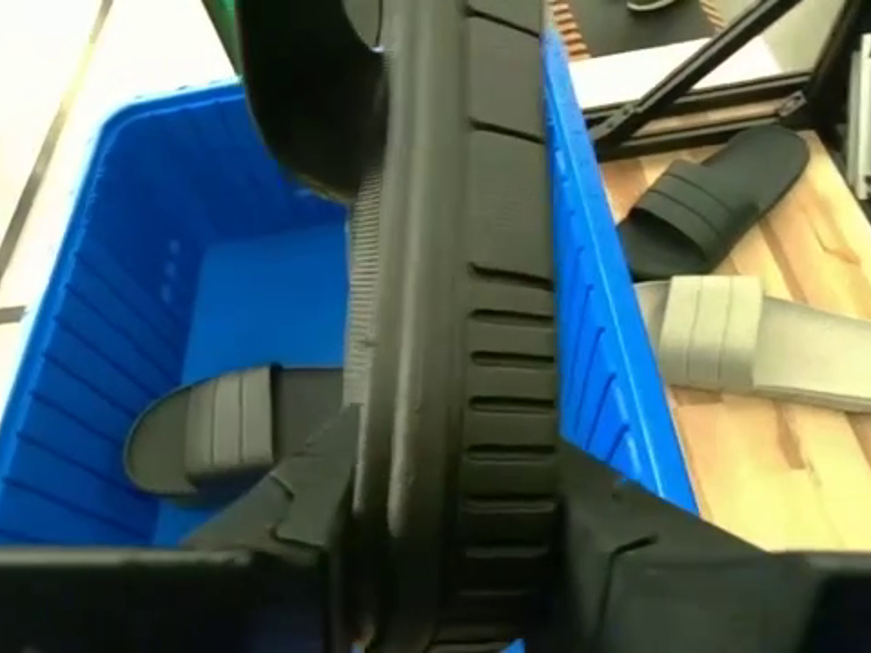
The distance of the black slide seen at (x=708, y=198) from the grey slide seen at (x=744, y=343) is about 160 millimeters.
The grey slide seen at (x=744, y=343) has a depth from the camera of 469 millimeters.
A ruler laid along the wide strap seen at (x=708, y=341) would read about 98 millimeters.
